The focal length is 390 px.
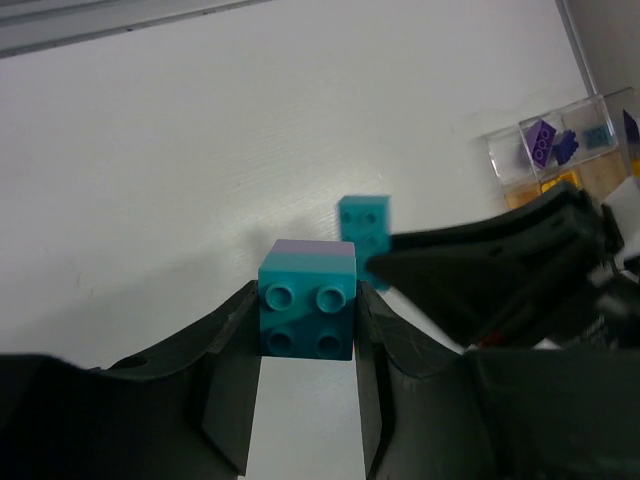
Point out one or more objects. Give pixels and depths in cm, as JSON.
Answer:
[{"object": "containers", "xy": [502, 160], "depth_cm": 54.3}, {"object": "teal-and-purple brick", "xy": [306, 299], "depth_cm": 12.3}]

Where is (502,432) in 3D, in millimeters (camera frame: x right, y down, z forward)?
(15, 16, 33)

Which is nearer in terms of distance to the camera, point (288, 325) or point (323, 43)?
point (288, 325)

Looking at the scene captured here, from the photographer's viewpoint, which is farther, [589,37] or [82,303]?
[589,37]

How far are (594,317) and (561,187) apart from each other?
2.95 inches

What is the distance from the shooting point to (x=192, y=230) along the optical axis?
1.323 ft

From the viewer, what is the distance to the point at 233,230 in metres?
0.417

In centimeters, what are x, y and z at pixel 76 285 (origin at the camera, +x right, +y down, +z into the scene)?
(-23.3, 3.8, 36.6)

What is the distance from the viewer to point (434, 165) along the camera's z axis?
0.505 meters

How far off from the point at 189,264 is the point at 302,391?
186mm

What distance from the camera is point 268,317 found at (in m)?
0.126

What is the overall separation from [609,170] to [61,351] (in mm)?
705

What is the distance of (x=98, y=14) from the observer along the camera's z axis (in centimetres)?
39.8

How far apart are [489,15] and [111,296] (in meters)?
0.606

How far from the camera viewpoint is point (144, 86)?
39.5 centimetres

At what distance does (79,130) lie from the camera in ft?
1.224

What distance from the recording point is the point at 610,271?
177 millimetres
